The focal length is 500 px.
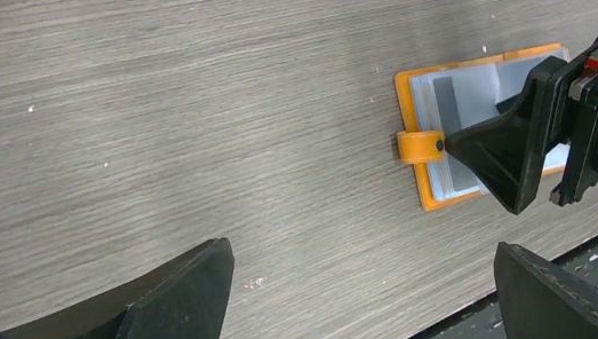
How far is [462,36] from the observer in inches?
14.88

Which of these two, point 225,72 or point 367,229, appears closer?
point 225,72

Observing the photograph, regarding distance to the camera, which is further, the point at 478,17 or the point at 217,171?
the point at 478,17

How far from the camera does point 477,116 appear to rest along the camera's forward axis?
1.214ft

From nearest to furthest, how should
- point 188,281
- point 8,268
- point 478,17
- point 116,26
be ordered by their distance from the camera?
point 188,281 → point 8,268 → point 116,26 → point 478,17

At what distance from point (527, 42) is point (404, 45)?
0.125m

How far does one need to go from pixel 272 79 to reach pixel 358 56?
66 millimetres

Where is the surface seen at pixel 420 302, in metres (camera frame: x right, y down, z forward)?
(0.091, 0.100, 0.358)

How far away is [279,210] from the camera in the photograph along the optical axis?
326 millimetres

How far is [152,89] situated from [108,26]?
0.041m

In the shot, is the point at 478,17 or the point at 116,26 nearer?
the point at 116,26

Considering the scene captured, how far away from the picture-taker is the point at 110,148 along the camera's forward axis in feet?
0.968

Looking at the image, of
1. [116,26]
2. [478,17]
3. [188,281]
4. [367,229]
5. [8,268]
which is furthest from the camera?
[478,17]

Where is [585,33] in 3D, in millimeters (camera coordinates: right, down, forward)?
(264, -126, 425)

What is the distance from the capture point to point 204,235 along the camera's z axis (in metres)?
0.310

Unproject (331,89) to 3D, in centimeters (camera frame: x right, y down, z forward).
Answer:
(2.3, -5.4, 34.0)

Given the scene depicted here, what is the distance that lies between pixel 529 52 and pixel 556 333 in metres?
0.364

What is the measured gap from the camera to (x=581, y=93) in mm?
234

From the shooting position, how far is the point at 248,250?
1.044 feet

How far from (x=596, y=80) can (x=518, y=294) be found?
0.562 ft

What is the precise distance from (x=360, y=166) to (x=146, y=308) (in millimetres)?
261

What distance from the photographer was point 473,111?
0.369 metres

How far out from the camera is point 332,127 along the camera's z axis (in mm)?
340
